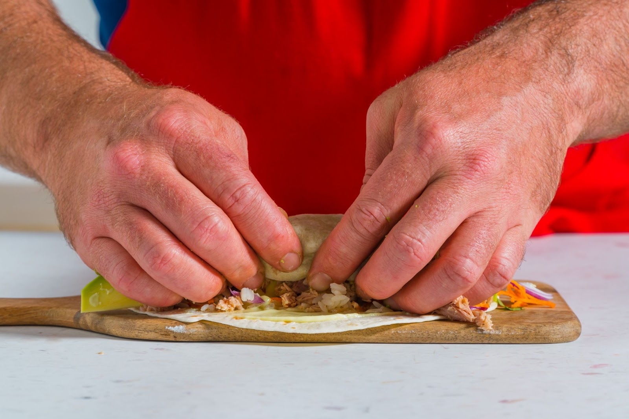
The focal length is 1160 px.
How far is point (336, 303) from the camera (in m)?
0.668
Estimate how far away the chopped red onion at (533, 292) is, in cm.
70.8
